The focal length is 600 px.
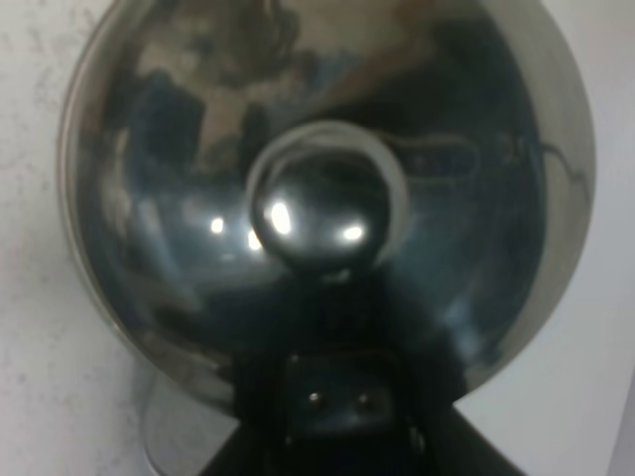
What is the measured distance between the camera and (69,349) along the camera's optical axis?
200mm

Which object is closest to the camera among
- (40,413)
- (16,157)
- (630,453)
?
(16,157)

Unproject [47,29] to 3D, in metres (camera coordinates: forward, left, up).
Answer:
(0.162, 0.072, 0.057)

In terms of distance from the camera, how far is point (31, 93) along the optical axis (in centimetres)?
16.5

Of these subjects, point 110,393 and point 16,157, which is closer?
point 16,157

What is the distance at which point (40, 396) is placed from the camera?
7.86 inches

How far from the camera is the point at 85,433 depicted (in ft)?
0.70

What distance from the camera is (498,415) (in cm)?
40.8

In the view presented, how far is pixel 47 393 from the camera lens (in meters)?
0.20

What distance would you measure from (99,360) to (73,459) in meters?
0.04

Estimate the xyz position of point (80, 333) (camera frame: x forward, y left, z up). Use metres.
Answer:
(0.200, 0.078, -0.030)

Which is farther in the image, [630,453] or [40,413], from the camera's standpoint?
[630,453]

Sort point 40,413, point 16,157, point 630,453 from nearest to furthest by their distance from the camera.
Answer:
point 16,157
point 40,413
point 630,453

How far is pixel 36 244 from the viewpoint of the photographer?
0.18m

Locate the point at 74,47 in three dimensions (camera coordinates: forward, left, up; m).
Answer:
(0.167, 0.067, 0.054)

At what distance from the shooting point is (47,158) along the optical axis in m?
0.17

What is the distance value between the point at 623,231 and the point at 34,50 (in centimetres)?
39.5

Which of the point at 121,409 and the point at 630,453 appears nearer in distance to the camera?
the point at 121,409

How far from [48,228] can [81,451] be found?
0.09 m

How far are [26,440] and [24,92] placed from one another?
116 millimetres

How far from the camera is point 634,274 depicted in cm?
46.1

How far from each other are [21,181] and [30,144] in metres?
0.01

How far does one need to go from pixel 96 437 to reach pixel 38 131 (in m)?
0.11
